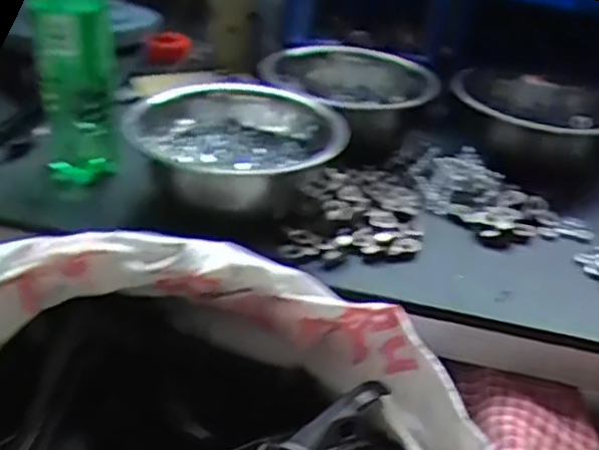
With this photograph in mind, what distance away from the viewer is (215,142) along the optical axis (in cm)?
63.0

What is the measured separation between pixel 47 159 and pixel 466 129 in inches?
18.50

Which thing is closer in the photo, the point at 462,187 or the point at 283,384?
the point at 283,384

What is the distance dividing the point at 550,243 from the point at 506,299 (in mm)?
99

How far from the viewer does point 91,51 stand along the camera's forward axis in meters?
0.535

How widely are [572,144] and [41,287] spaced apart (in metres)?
0.544

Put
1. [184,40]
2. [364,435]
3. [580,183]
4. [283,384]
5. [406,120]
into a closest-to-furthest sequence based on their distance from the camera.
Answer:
[364,435] < [283,384] < [580,183] < [406,120] < [184,40]

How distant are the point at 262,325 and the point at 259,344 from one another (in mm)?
23

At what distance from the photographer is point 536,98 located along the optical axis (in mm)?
913

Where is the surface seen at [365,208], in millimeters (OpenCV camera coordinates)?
(60, -15, 561)

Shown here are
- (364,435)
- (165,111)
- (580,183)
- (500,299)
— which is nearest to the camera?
(364,435)

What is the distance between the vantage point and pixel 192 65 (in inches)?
37.72

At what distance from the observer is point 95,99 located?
0.556 metres

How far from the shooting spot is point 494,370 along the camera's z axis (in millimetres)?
492

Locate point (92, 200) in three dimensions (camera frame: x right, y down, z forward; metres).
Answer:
(-0.190, -0.023, 0.570)

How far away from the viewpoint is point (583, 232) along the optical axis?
0.582 metres

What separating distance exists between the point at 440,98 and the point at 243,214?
40.2 centimetres

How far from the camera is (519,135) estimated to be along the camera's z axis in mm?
696

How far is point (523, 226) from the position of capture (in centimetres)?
57.1

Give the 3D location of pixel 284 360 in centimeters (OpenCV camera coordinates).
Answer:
(-1.1, 10.1, 46.2)

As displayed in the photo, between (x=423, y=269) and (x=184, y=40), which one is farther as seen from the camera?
(x=184, y=40)

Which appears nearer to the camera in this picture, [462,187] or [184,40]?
[462,187]

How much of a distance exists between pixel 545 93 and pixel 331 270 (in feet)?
1.656
